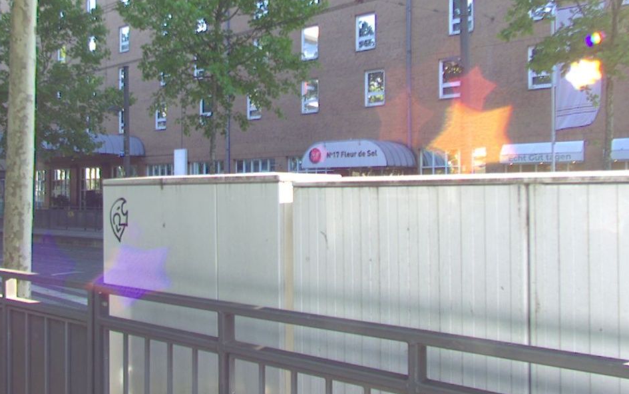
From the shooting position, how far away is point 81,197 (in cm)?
4748

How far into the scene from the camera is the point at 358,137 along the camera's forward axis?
3344 cm

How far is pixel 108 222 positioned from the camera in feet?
9.78

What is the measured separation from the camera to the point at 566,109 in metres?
23.3

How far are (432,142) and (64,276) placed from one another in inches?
833

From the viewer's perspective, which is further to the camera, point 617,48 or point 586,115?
point 586,115

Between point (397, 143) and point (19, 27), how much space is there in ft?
94.3

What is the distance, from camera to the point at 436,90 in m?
31.1

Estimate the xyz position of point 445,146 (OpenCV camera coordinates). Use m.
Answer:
(5.73, -2.20, 30.82)

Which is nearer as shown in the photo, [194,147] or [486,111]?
[486,111]

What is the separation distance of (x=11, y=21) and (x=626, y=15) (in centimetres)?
1398

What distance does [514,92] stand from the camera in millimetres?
29082

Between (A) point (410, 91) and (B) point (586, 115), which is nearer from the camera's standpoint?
(B) point (586, 115)

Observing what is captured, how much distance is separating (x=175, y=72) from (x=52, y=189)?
110ft

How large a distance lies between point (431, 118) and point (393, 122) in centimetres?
193

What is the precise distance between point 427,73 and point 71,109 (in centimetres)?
1637

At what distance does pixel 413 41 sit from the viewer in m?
31.8

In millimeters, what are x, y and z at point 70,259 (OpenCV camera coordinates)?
(-6692, 1686, 17569)

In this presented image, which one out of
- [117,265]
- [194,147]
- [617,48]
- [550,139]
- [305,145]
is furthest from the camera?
[194,147]

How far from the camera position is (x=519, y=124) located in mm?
28972

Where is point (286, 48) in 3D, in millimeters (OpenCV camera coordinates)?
(-866, -4255, 19625)

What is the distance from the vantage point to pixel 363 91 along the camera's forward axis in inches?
1312

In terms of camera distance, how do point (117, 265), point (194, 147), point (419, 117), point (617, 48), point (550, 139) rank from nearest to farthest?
point (617, 48) → point (117, 265) → point (550, 139) → point (419, 117) → point (194, 147)
